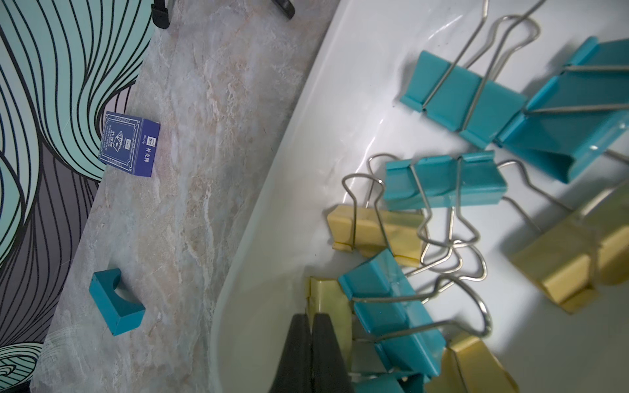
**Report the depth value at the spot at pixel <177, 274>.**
roughly 0.230 m

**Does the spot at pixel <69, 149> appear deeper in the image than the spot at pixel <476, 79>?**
yes

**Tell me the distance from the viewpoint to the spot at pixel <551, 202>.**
roughly 0.103 m

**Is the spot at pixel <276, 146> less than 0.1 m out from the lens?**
no

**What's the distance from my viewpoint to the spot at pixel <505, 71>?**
roughly 0.111 m

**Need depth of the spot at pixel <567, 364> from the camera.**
roughly 0.098 m

